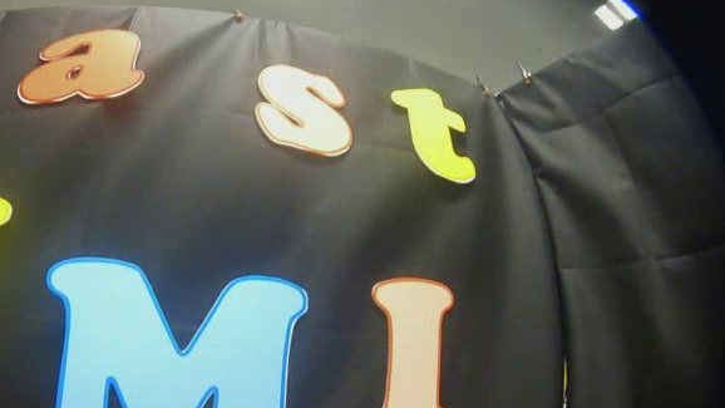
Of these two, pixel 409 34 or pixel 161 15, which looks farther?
pixel 409 34

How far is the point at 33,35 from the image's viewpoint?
0.522 meters

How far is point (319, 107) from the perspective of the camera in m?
0.680

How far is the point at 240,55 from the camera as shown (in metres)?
0.671

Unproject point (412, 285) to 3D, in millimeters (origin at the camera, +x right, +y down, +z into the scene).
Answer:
(77, 133, 596)

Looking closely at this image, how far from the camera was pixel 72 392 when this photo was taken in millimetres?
304

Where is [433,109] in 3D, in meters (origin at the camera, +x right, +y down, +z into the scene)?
(0.161, -0.226, 0.817)

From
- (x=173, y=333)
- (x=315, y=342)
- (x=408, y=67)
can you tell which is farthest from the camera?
(x=408, y=67)

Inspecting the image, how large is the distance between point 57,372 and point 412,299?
0.495 m

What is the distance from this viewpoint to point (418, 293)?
1.953ft

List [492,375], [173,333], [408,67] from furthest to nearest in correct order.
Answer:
[408,67] → [492,375] → [173,333]

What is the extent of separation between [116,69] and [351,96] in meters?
0.410

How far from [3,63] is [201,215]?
0.509 metres

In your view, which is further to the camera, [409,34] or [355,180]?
[409,34]

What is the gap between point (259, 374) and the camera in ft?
1.392

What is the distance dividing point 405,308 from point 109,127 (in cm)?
52.5

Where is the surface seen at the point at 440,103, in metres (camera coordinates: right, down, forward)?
(0.185, -0.250, 0.843)

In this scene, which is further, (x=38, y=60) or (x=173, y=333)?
(x=38, y=60)

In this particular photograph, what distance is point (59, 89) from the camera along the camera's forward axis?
486mm

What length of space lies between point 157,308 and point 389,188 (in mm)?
414

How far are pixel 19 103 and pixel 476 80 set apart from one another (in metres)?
0.986

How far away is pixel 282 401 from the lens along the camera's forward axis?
0.422 metres

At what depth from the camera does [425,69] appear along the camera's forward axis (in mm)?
896
